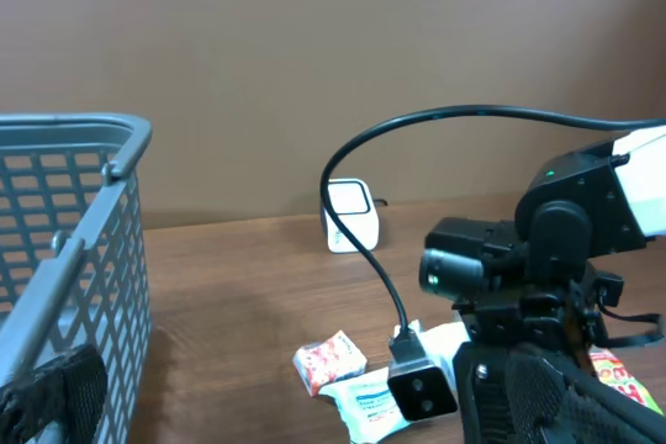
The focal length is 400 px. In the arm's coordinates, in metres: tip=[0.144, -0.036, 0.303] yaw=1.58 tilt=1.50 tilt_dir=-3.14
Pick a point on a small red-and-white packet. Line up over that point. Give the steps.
Small red-and-white packet: pixel (329, 361)
Spot straight below the gripper: below the picture
Offset right in the picture: about 0.030 m
Offset up in the picture: about 0.248 m
Picture right, in the arm's axes = (cos(yaw), sin(yaw)) = (cos(1.58), sin(1.58)) = (-0.009, 1.000)
Picture up, in the arm's axes = (-sin(yaw), cos(yaw)) = (-1.000, -0.009)
Move = offset right * picture right + offset up * picture up = 0.030 * (-0.009, 1.000) + 0.248 * (-1.000, -0.009) = (-0.248, 0.028) m
New position = tip + move = (0.144, -0.036) + (-0.248, 0.028) = (-0.104, -0.008) m
Distance to move = sqrt((-0.248)^2 + 0.028^2) = 0.250 m
Lined up before moving (within 0.02 m)? 0.250 >= 0.02, so no
